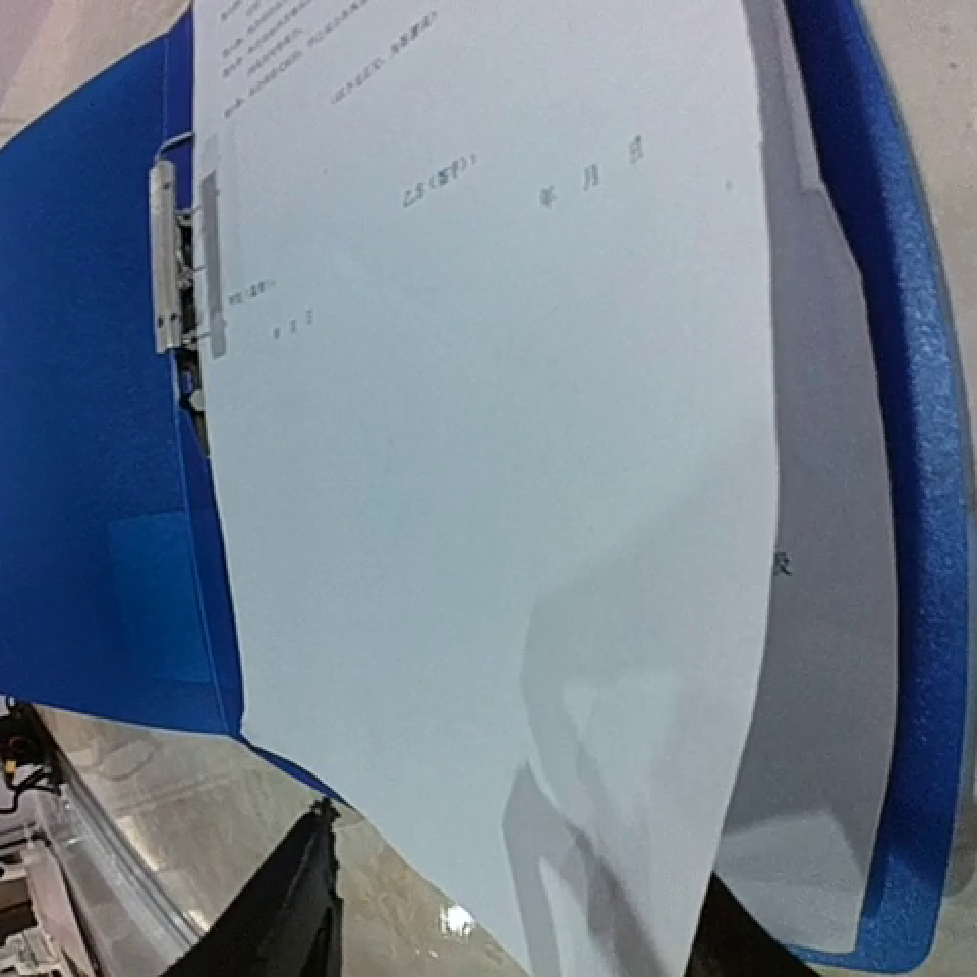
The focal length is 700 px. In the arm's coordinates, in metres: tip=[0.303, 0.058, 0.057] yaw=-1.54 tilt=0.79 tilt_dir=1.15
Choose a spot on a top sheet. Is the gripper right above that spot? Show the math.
Top sheet: at (489, 408)
Going straight down, the gripper lands at: (631, 736)
Gap right in the image ≈ -0.038 m
Gap up in the image ≈ 0.062 m
Image right, in the arm's axes = (cos(yaw), sin(yaw)) = (cos(-1.54), sin(-1.54)) = (0.031, -1.000)
Image up, in the arm's axes = (-sin(yaw), cos(yaw)) = (1.000, 0.031)
Move = gap right × image right + gap up × image up = -0.038 × (0.031, -1.000) + 0.062 × (1.000, 0.031) = (0.061, 0.040) m
Target = tip + move = (0.303, 0.058) + (0.061, 0.040) = (0.364, 0.098) m
Distance to move = √(0.061² + 0.040²) = 0.073 m
Lined up (within 0.02 m)? 0.073 ≥ 0.02, so no
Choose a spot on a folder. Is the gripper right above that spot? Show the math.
Folder: at (62, 408)
Going straight down, the gripper lands at: (631, 736)
Gap right in the image ≈ -0.277 m
Gap up in the image ≈ 0.071 m
Image right, in the arm's axes = (cos(yaw), sin(yaw)) = (cos(-1.54), sin(-1.54)) = (0.031, -1.000)
Image up, in the arm's axes = (-sin(yaw), cos(yaw)) = (1.000, 0.031)
Move = gap right × image right + gap up × image up = -0.277 × (0.031, -1.000) + 0.071 × (1.000, 0.031) = (0.062, 0.279) m
Target = tip + move = (0.303, 0.058) + (0.062, 0.279) = (0.365, 0.337) m
Distance to move = √(0.062² + 0.279²) = 0.286 m
Lined up (within 0.02 m)? 0.286 ≥ 0.02, so no
